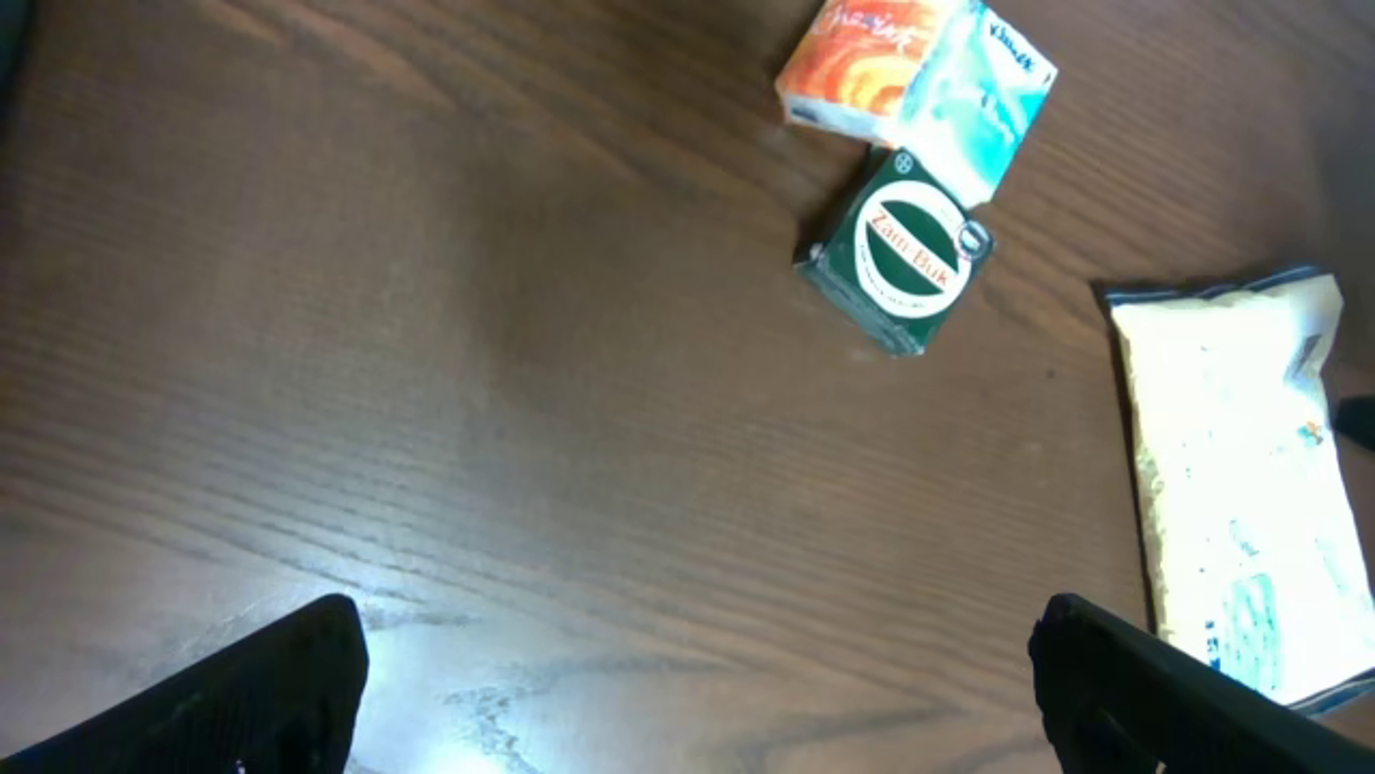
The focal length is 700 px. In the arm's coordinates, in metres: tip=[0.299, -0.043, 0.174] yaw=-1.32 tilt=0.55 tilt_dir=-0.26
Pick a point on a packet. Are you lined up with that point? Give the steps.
Packet: pixel (899, 259)
Spot straight below the gripper: (551, 482)
Gap right in the image ≈ 0.136 m
Gap up in the image ≈ 0.091 m
Image right, in the arm's axes = (cos(yaw), sin(yaw)) = (cos(-1.32), sin(-1.32)) = (0.248, -0.969)
Image up, in the arm's axes = (-sin(yaw), cos(yaw)) = (0.969, 0.248)
Move = gap right * image right + gap up * image up = 0.136 * (0.248, -0.969) + 0.091 * (0.969, 0.248) = (0.122, -0.109) m
New position = tip + move = (0.299, -0.043) + (0.122, -0.109) = (0.421, -0.152) m
Distance to move = sqrt(0.122^2 + (-0.109)^2) = 0.164 m
Lined up (within 0.02 m)? 0.164 >= 0.02, so no
